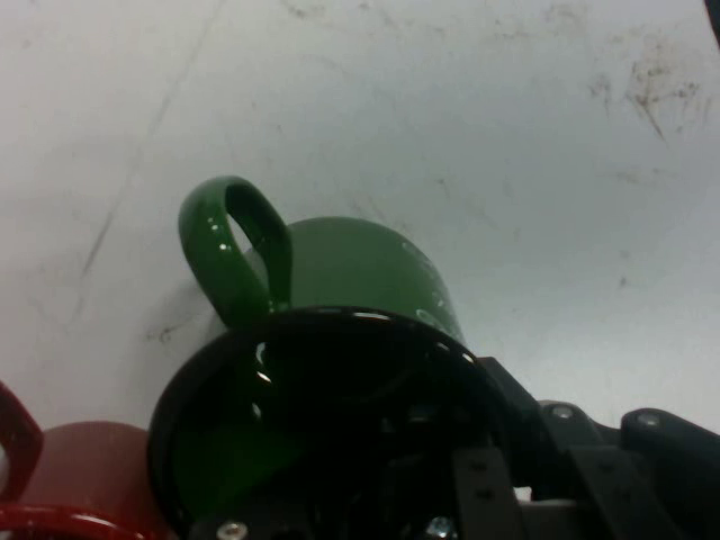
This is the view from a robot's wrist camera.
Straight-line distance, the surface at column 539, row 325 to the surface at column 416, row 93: 10.0 cm.
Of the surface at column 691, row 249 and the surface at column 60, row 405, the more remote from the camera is the surface at column 691, row 249.
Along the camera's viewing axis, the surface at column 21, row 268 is 22.8 cm out.
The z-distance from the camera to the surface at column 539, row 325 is 26.3 cm.
